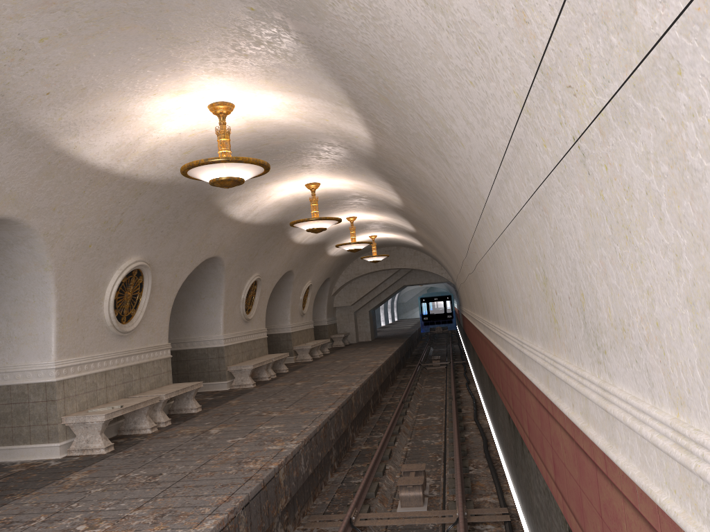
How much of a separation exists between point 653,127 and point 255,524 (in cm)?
533

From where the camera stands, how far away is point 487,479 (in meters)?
8.73

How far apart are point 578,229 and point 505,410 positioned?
687cm

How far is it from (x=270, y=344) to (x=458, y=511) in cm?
1349

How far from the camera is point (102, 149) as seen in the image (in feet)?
22.9

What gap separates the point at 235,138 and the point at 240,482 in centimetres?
453

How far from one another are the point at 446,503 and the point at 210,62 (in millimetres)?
5976

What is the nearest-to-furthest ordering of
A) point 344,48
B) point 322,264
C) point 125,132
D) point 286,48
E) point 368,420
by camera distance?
point 344,48, point 286,48, point 125,132, point 368,420, point 322,264

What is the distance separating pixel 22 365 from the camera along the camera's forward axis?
7954 millimetres

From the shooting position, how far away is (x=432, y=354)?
31.5 m

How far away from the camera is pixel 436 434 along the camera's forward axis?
41.0 ft

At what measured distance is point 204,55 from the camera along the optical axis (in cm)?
565

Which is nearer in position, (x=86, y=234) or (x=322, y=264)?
(x=86, y=234)

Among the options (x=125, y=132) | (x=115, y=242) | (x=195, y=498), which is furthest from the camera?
(x=115, y=242)

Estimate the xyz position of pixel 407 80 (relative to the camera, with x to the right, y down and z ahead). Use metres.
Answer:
(0.34, -1.19, 3.95)

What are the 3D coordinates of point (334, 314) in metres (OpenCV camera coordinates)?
(-0.91, 2.18, 27.46)

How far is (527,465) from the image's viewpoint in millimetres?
6147

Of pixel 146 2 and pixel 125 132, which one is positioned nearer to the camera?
pixel 146 2

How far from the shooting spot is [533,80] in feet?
5.78

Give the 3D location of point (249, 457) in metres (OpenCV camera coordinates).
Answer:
(-1.19, 2.15, 6.91)

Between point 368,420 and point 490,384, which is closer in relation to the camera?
point 490,384

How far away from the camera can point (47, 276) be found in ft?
25.2

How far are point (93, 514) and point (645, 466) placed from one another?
194 inches
